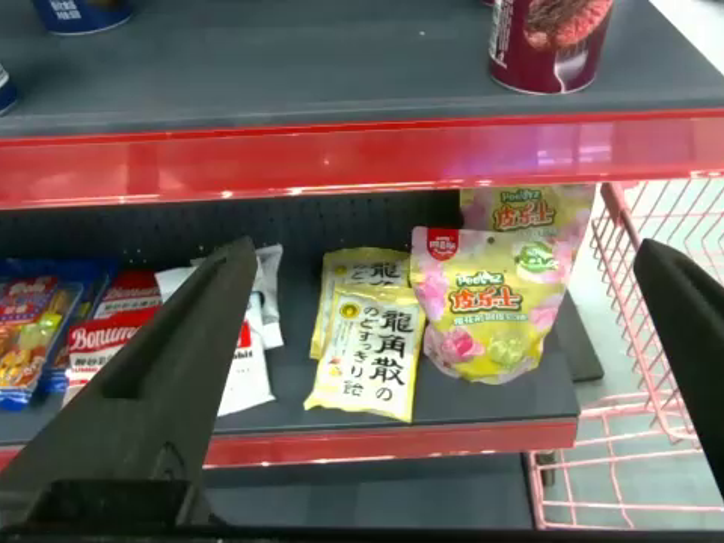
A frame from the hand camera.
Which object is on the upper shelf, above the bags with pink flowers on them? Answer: A dark red can is on the upper shelf above those bags.
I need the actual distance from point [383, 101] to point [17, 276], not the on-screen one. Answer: 726 mm
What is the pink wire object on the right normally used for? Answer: It looks like a shopping cart or basket, which is used to hold and carry goods while shopping.
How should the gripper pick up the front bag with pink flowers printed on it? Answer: Close the fingers gently on its sides so that the soft bag isn't crushed or torn.
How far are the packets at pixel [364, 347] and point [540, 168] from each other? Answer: 409 mm
